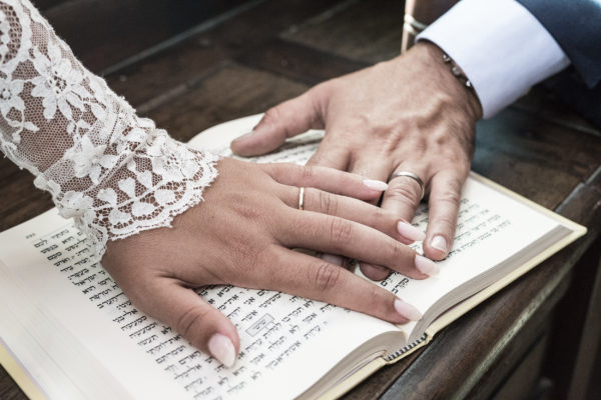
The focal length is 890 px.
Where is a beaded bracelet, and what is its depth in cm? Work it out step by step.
Location: (457, 71)
Edge pixels: (443, 53), (471, 88)
Span in pixels = sqrt((471 - 443)^2 + (88 - 53)^2) = 45 px
True span: about 3.1 cm
Distance = focal length * true span / span in pixels = 890 * 3.1 / 45 = 61.3 cm
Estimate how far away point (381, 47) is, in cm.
78.9
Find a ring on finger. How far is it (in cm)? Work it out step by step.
Location: (412, 177)
Edge pixels: (395, 172), (425, 188)
Span in pixels = sqrt((425 - 395)^2 + (188 - 172)^2) = 34 px
True span: about 2.1 cm
Distance = focal length * true span / span in pixels = 890 * 2.1 / 34 = 55.0 cm
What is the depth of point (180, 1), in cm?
79.2
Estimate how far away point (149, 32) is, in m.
0.774
